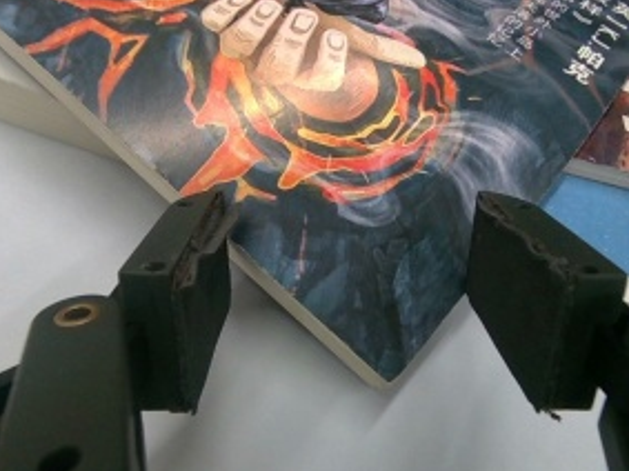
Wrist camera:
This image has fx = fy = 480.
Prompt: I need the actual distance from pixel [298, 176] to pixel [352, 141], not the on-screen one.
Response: roughly 16 mm

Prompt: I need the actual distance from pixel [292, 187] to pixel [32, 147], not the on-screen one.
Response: roughly 75 mm

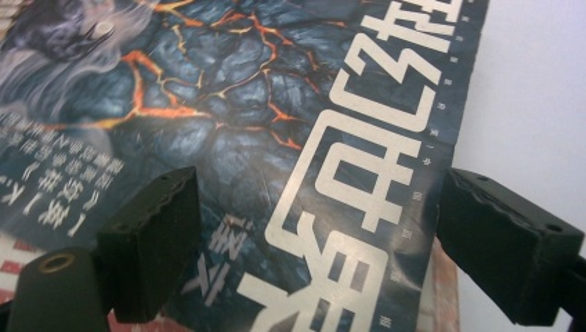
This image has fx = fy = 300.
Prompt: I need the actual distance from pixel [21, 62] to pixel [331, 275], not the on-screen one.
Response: roughly 138 mm

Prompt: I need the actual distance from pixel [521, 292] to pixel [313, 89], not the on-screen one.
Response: roughly 81 mm

